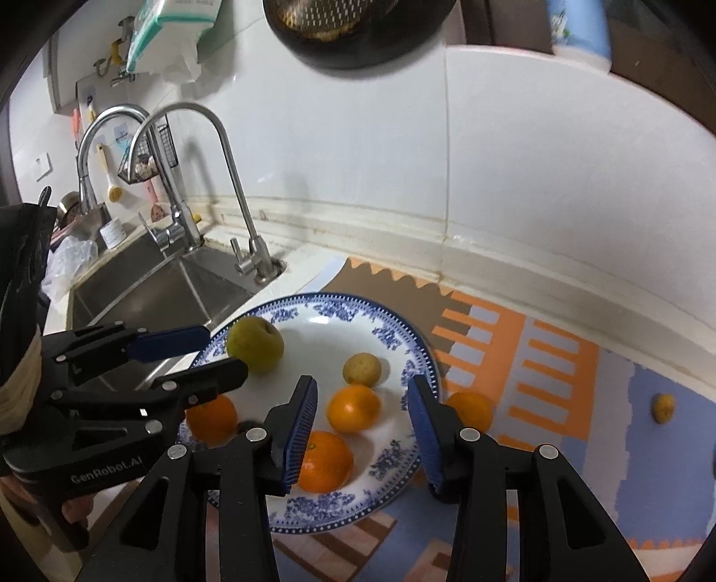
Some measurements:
How far away does the blue-and-white plate at (394, 331) sit from the point where this was shot, in inches?

9.2

Camera distance of the green pear at (255, 344), in inches?

7.9

Between the small yellow fruit at (363, 367) and the blue-and-white plate at (394, 331), what's the distance, in inches?

2.0

how far away is the small yellow fruit at (363, 367) from the camera in this shot
Measure in inches.

7.8

I'd like the distance from the camera to the point at (483, 358). Measure in inches.

8.5

hey which is further back, the point at (189, 168) or the point at (470, 132)

point at (189, 168)

